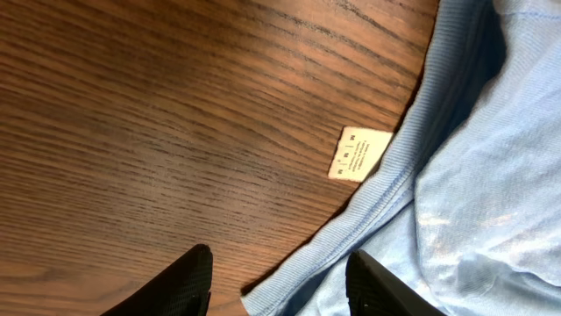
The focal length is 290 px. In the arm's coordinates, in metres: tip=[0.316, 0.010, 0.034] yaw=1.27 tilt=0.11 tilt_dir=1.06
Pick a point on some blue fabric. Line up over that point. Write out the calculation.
Blue fabric: at (452, 215)
Spot straight below the gripper: (269, 188)
Gap right in the picture: about 0.100 m
Gap up in the picture: about -0.025 m
Picture right, in the arm's axes = (cos(yaw), sin(yaw)) = (cos(1.27), sin(1.27)) = (0.296, 0.955)
Picture up, in the arm's axes = (-sin(yaw), cos(yaw)) = (-0.955, 0.296)
Move = gap right * picture right + gap up * picture up = 0.100 * (0.296, 0.955) + (-0.025) * (-0.955, 0.296) = (0.053, 0.088) m
New position = tip + move = (0.316, 0.010) + (0.053, 0.088) = (0.369, 0.098) m
Length of the move = sqrt(0.053^2 + 0.088^2) = 0.103 m
Lined up already (within 0.02 m)? 0.103 >= 0.02, so no
